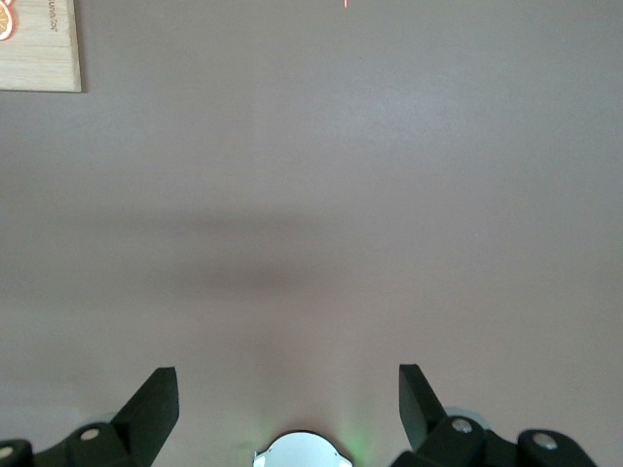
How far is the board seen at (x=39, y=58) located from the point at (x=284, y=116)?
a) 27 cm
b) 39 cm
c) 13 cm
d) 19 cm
b
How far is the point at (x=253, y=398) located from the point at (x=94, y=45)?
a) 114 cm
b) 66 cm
b
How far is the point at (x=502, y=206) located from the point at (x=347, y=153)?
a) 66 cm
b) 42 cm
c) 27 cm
c
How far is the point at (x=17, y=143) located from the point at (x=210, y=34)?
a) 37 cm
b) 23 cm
a
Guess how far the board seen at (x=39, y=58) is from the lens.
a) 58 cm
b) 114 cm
a
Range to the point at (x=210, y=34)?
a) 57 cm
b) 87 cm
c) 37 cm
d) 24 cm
a
